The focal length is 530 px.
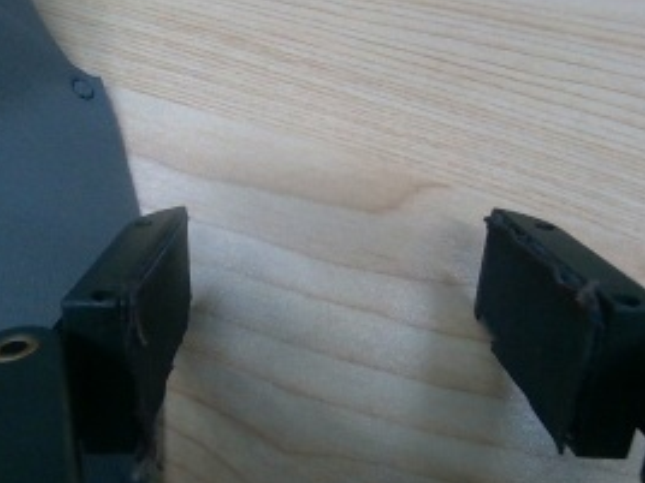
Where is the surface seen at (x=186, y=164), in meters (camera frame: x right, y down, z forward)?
(-0.034, -0.019, 0.127)

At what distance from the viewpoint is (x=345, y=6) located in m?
0.156

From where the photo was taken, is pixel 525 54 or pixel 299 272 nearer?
pixel 299 272

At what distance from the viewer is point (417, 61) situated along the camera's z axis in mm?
147

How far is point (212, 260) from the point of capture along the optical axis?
0.379 feet

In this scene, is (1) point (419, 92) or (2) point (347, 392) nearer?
(2) point (347, 392)

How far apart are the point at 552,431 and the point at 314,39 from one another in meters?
0.116

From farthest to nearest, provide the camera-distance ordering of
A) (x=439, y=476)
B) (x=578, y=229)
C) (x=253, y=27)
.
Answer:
1. (x=253, y=27)
2. (x=578, y=229)
3. (x=439, y=476)

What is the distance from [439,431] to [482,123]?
0.078 m

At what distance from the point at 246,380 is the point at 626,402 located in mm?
64

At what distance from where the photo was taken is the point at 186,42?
5.72 inches

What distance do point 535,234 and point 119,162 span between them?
0.093m

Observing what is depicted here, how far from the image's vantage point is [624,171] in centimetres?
13.4

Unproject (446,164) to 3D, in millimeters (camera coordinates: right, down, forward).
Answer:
(30, -19, 131)

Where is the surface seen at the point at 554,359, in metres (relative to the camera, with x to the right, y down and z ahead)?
(0.032, 0.016, 0.076)

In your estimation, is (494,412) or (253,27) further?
(253,27)

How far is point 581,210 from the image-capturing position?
5.03 inches

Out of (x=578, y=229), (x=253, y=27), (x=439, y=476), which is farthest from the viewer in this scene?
(x=253, y=27)

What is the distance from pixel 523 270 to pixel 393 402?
0.126 feet

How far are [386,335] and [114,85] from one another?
9.6cm

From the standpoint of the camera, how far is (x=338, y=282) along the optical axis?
0.115m

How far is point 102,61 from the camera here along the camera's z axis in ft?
0.458

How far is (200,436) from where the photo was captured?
99 mm
